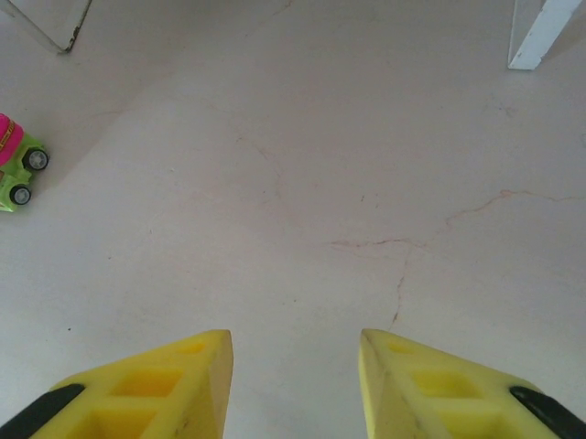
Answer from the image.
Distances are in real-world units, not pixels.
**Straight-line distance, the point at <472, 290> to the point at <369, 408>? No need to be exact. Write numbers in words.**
ten centimetres

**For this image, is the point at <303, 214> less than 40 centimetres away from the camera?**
yes

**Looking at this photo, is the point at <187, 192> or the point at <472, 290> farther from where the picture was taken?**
the point at <187, 192>

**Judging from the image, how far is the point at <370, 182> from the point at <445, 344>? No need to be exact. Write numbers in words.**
eight centimetres

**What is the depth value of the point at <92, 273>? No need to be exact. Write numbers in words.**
twenty centimetres

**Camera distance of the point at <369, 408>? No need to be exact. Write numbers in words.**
eight centimetres

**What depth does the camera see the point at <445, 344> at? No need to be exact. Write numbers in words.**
fifteen centimetres

